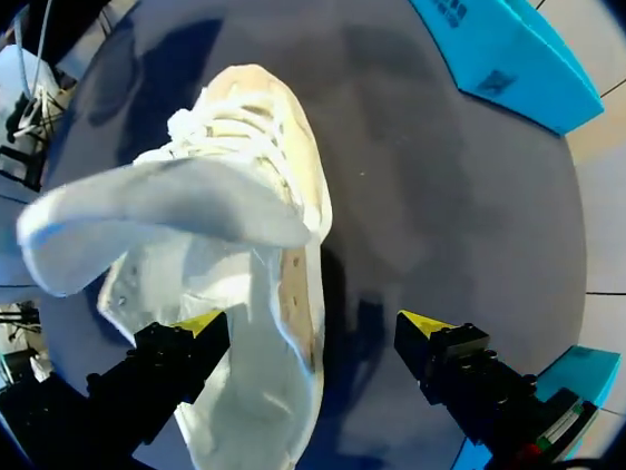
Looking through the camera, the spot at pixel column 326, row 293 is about 7.2 inches away.
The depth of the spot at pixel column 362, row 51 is 8.3 inches.
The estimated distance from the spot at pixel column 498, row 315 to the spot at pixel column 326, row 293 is 7.7 inches.
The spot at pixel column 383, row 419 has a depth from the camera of 6.7 inches.
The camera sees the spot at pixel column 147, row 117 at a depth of 7.6 inches.
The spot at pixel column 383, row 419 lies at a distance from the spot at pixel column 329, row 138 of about 10.8 inches.
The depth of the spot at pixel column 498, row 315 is 7.3 inches.
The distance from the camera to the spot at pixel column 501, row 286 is 7.5 inches.
